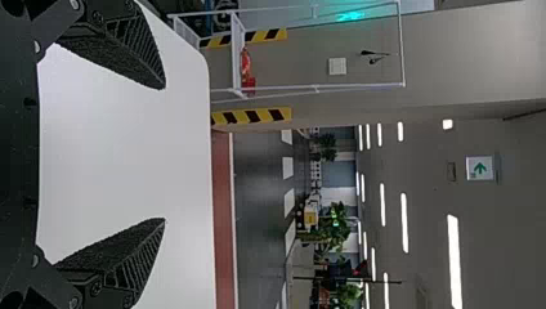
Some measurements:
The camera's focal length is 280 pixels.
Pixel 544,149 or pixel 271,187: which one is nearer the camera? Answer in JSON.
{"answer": "pixel 544,149"}
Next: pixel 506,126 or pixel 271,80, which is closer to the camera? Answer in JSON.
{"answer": "pixel 271,80"}
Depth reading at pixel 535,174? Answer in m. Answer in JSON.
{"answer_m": 2.21}
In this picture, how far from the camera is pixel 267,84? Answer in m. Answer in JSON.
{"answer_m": 2.17}
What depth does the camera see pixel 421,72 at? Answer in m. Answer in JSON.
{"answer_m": 1.94}
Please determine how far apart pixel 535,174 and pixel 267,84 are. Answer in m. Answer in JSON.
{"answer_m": 2.26}
